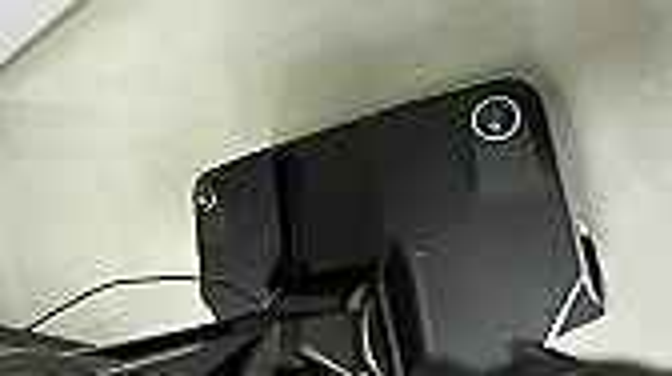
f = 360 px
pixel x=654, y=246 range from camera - 58cm
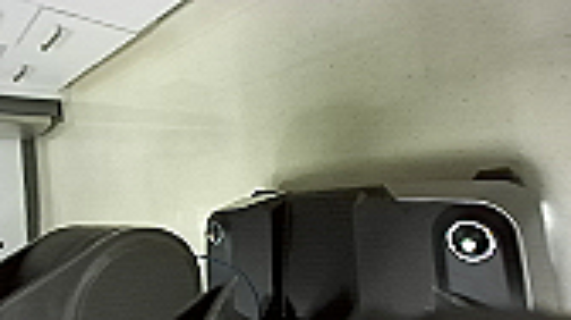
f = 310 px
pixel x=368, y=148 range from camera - 79cm
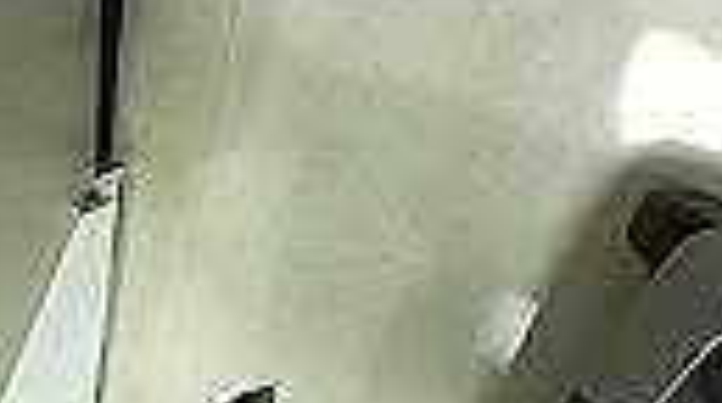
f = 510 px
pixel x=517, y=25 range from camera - 62cm
